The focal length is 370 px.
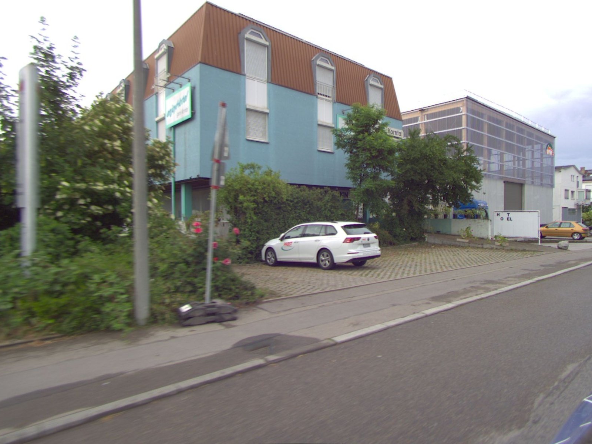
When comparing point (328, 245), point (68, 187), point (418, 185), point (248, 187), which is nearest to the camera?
point (68, 187)

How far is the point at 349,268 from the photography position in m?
10.9

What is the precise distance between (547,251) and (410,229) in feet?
21.6

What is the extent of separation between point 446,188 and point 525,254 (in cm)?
722

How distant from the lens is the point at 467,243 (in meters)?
19.7

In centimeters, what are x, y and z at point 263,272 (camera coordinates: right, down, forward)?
(-94, 144, 1086)

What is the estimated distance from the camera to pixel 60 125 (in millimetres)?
8993

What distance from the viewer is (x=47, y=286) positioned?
188 inches

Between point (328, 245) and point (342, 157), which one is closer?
point (328, 245)

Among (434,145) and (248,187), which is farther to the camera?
(434,145)

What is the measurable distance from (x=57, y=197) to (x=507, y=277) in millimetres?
10763

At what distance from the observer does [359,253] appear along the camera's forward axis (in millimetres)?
10552

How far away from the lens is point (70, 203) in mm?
8445

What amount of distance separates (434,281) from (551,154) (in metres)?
52.7

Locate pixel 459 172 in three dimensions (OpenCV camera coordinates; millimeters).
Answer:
(9302, -2675, 20673)

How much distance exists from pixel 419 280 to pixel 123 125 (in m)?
8.33

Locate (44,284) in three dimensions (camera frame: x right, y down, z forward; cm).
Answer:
(-332, 79, 491)

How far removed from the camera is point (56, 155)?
8.10 m

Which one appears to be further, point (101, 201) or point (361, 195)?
point (361, 195)

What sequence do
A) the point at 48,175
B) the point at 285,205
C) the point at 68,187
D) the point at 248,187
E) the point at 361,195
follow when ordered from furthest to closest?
the point at 361,195, the point at 285,205, the point at 248,187, the point at 48,175, the point at 68,187

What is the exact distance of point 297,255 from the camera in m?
12.0

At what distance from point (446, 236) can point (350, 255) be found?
42.1 ft

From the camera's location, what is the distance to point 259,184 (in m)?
14.0
